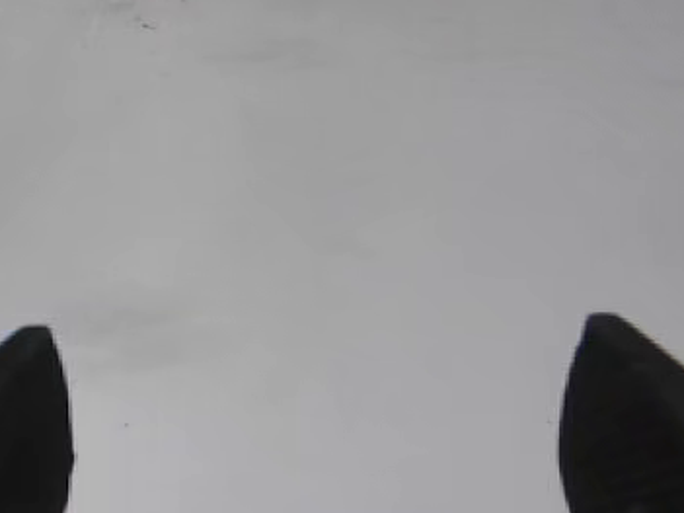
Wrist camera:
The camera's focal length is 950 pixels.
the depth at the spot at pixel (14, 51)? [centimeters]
42.2 cm.
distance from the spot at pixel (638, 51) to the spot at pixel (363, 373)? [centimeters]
22.2 cm.
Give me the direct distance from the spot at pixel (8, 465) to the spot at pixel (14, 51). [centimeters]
35.9 cm.
